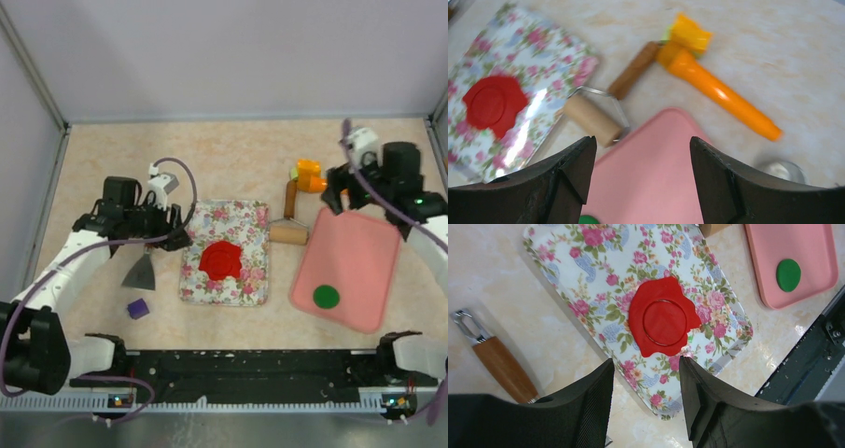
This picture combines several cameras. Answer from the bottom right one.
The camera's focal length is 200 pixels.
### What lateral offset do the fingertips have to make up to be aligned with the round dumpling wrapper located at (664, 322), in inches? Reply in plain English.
Seen from the wrist camera, the round dumpling wrapper located at (664, 322) is offset from the fingertips by 0.8 inches right.

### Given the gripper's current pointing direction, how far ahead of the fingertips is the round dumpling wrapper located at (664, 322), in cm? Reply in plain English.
Measured along the approach axis, the fingertips are short of the round dumpling wrapper located at (664, 322) by 11.7 centimetres.

